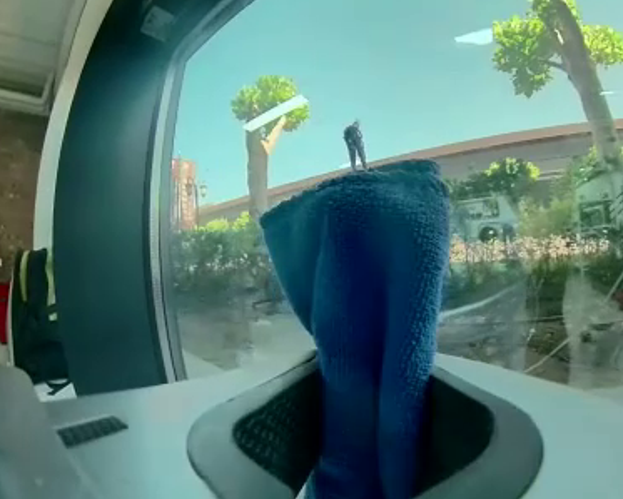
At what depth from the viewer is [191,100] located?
1.012 feet

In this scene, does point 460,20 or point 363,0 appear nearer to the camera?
point 460,20

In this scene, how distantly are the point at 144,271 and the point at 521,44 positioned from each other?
441 millimetres

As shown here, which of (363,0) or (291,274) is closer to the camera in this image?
(291,274)

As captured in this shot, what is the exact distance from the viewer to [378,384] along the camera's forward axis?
7.1 centimetres

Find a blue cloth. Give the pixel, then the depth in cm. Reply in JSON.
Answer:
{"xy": [369, 309], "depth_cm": 7.3}

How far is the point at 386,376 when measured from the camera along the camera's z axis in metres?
0.069

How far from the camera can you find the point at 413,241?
0.069 m

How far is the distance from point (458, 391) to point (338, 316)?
42 mm

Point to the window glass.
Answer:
(585, 141)

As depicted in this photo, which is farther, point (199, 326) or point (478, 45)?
point (199, 326)

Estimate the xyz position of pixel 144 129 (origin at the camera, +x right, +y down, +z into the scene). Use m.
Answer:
(-0.235, -0.155, 0.305)

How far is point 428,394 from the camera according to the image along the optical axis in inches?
2.63

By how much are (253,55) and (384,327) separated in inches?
11.62

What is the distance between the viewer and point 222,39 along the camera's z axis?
264 millimetres

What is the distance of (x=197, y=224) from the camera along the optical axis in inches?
11.79

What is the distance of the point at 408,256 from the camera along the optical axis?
0.069 metres

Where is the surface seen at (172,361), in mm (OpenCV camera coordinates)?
(-193, 152, 328)
